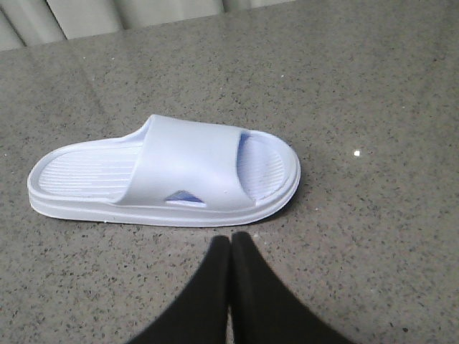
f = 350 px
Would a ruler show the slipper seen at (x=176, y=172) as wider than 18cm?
No
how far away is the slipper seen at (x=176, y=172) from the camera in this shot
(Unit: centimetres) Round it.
The slipper seen at (x=176, y=172) sits about 26cm away.
